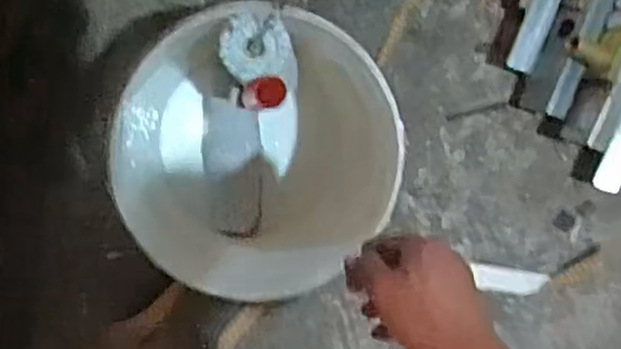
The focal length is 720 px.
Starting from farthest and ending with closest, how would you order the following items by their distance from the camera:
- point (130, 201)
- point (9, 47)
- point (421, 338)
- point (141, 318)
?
1. point (141, 318)
2. point (9, 47)
3. point (130, 201)
4. point (421, 338)

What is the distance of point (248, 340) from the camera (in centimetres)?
100.0

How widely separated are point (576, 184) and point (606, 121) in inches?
4.59

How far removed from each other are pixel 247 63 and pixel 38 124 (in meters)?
0.409

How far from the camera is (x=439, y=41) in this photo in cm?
97.5

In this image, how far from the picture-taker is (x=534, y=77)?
956mm

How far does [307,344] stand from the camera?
1.015 metres

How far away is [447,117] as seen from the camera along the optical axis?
0.986m

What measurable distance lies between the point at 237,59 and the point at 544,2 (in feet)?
1.482

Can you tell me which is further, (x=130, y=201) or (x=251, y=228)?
(x=251, y=228)

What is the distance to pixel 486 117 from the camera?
99.0cm

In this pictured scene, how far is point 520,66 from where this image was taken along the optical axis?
3.097ft

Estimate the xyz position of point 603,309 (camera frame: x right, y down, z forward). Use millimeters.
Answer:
(402, 188, 1031)

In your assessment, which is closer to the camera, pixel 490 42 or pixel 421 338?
pixel 421 338

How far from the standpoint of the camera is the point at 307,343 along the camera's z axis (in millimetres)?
1015

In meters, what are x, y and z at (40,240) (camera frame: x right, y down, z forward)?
(-0.377, 0.091, 0.967)

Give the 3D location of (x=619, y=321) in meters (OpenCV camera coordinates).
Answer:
(0.425, 0.206, 1.035)

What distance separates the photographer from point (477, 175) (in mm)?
996

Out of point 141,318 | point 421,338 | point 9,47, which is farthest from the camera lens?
point 141,318

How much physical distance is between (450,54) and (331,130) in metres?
0.215

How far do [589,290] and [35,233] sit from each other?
771mm

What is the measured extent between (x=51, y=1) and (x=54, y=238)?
0.320m

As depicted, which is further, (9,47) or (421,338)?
(9,47)
